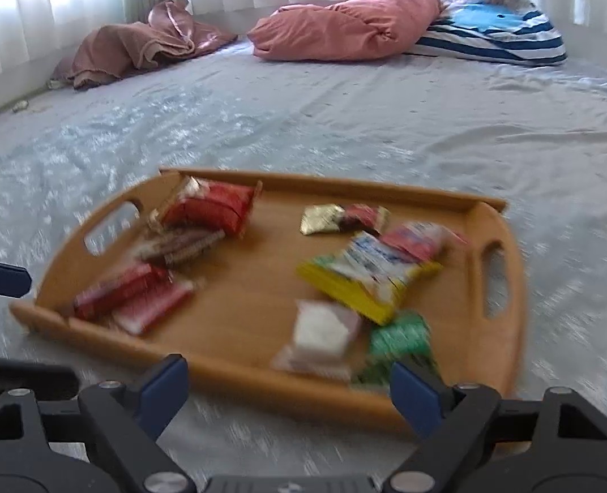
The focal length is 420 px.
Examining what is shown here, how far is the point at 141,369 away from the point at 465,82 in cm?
87.9

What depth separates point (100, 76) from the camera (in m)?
1.151

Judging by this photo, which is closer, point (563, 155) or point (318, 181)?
point (318, 181)

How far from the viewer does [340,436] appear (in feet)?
0.703

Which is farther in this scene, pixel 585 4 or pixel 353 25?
pixel 585 4

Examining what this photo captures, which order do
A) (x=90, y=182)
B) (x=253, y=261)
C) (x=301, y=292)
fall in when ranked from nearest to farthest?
(x=301, y=292), (x=253, y=261), (x=90, y=182)

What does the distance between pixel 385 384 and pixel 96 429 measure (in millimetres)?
180

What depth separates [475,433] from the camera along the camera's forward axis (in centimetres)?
6.9

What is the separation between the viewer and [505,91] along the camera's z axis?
79.5 cm

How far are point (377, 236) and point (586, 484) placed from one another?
31.4 centimetres

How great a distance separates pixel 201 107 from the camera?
2.432ft

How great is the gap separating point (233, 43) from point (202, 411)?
1605 millimetres

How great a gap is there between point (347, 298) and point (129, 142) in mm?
475

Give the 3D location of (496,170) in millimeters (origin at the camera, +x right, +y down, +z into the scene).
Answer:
(234, -93, 472)

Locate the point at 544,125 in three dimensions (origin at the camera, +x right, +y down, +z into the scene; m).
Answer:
(0.408, -0.206, 0.613)

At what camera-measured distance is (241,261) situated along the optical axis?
34.1cm

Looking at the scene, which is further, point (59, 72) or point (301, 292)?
point (59, 72)

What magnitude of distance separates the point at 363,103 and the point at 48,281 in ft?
1.912

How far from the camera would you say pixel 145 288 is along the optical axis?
0.300m

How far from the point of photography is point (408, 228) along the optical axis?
1.055ft

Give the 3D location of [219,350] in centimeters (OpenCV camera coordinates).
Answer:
(-5.4, 6.7, 26.4)

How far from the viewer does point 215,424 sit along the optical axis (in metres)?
0.222

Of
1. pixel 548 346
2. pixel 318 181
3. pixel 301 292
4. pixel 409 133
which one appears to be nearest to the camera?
pixel 548 346
